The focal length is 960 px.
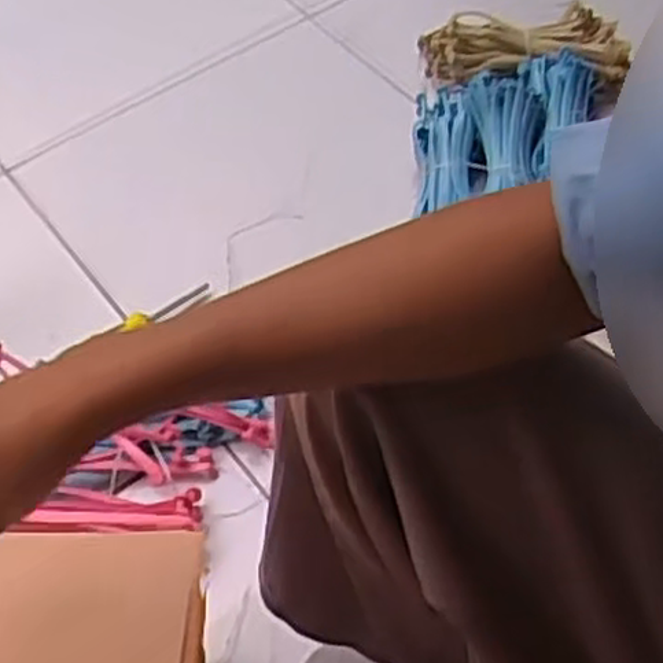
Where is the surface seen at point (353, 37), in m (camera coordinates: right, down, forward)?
(0.027, -0.359, 1.164)

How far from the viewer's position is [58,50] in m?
1.249

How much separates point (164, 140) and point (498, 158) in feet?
1.179

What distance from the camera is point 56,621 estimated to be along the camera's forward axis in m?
0.494

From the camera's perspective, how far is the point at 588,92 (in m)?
0.927

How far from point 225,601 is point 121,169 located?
495 mm

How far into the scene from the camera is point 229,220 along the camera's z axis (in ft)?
3.462

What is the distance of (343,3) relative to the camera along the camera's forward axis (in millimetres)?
1120

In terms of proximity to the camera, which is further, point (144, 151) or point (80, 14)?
point (80, 14)

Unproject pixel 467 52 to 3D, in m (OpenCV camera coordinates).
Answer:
(0.142, -0.292, 0.989)

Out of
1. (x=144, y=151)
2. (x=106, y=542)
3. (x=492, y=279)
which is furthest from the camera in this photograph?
(x=144, y=151)

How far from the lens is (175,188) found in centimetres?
103.2

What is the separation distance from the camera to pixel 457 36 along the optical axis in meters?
0.986

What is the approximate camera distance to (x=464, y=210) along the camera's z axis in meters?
0.366

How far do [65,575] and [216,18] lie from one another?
2.941 feet

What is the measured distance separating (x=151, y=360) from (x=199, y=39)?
0.978 meters

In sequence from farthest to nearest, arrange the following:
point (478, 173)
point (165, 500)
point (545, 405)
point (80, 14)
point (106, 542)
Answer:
point (80, 14) → point (478, 173) → point (165, 500) → point (106, 542) → point (545, 405)

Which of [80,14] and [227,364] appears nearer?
[227,364]

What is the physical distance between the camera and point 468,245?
36.1cm

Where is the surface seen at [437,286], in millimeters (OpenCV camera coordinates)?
(40, -17, 362)

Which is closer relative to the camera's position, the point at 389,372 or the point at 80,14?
the point at 389,372

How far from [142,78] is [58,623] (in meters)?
0.925

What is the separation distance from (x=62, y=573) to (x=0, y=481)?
0.149 meters
